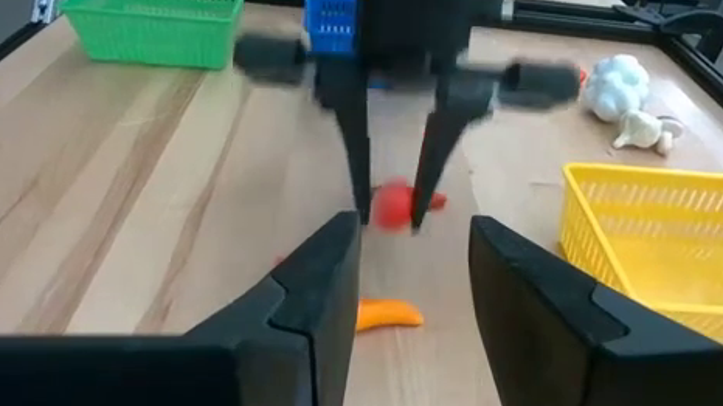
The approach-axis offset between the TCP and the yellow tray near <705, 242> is 20.5 cm.
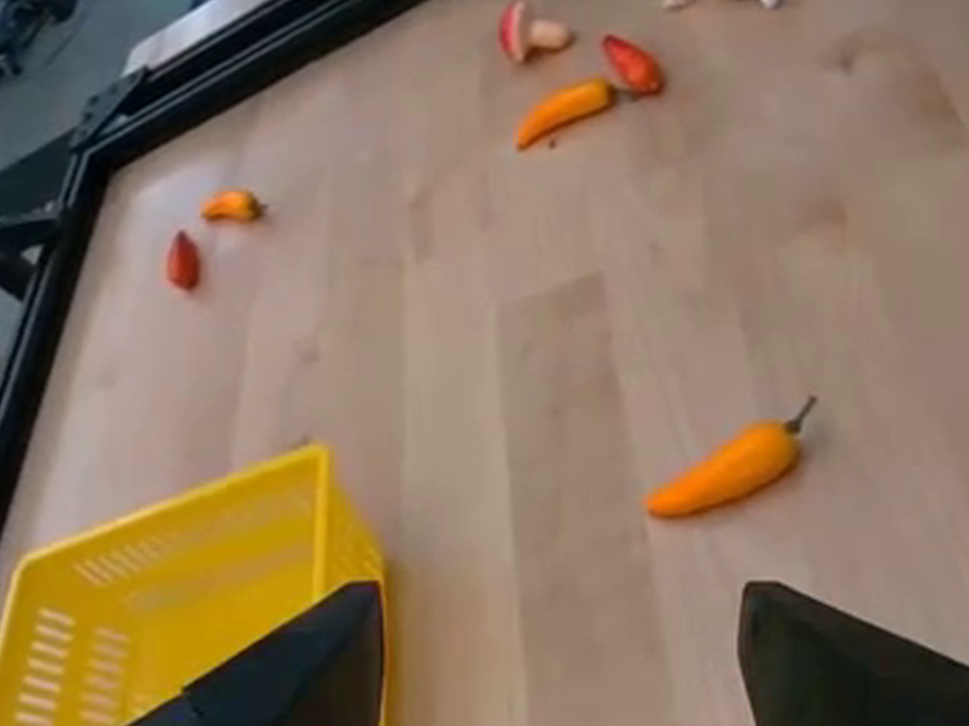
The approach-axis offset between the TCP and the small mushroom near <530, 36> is 40.0 cm.
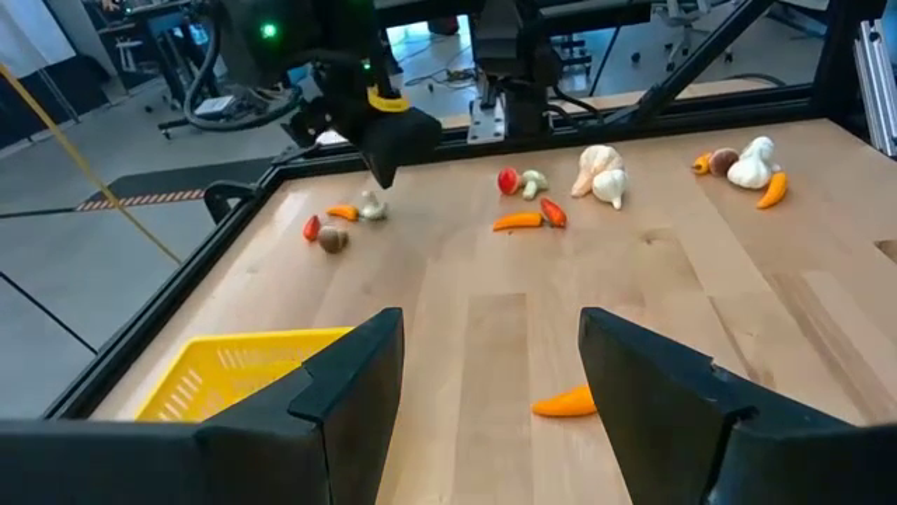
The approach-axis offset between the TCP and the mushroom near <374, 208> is 42.4 cm.
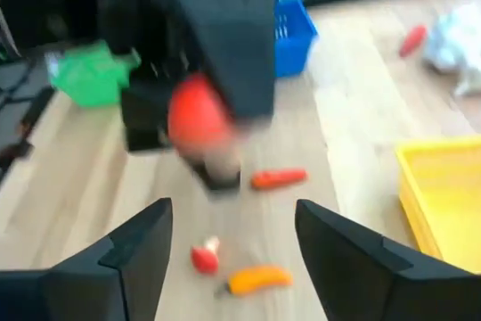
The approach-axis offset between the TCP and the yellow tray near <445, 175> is 12.1 cm.
